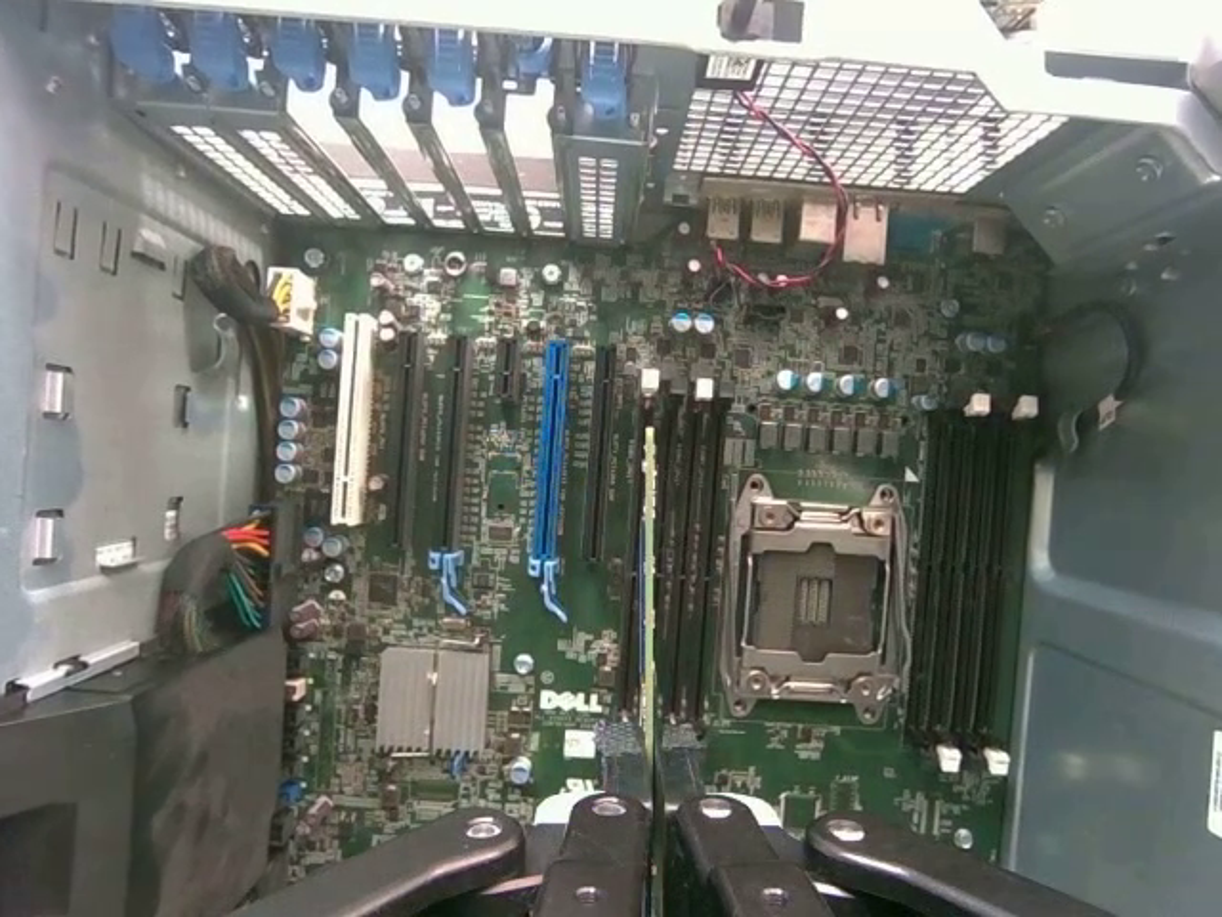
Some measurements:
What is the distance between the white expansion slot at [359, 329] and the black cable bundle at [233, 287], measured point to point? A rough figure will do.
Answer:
0.06 meters.
